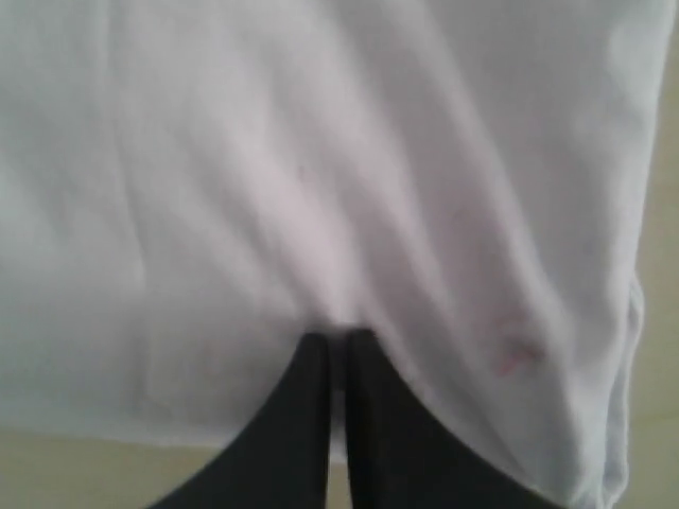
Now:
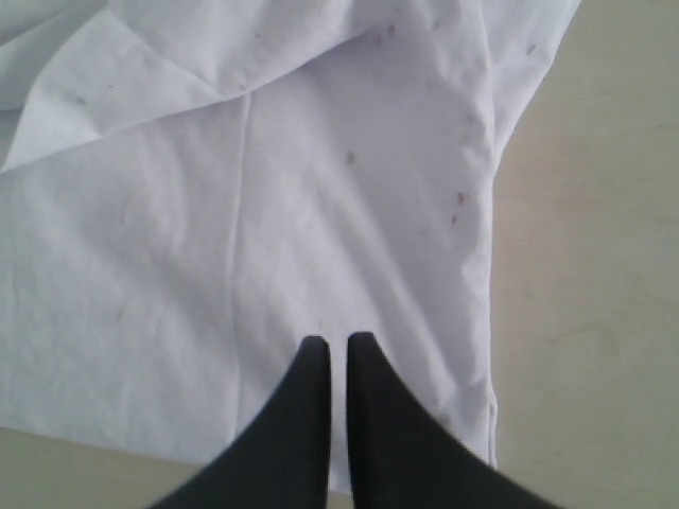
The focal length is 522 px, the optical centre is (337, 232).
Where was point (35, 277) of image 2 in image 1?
out of view
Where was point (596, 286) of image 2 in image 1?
out of view
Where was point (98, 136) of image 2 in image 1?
out of view
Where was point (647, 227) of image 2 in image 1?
out of view
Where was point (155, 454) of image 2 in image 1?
out of view
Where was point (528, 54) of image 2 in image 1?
out of view
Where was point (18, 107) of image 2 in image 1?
out of view
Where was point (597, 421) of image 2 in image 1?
out of view
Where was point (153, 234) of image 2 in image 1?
out of view
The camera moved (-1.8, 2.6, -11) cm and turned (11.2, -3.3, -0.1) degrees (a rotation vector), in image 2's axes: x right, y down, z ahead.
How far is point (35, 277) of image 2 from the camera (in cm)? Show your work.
In image 1: out of view, so can't triangulate
Depth by eye ≈ 25.0 cm
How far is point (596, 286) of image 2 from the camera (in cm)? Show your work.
In image 1: out of view, so can't triangulate
Depth by eye ≈ 21.6 cm
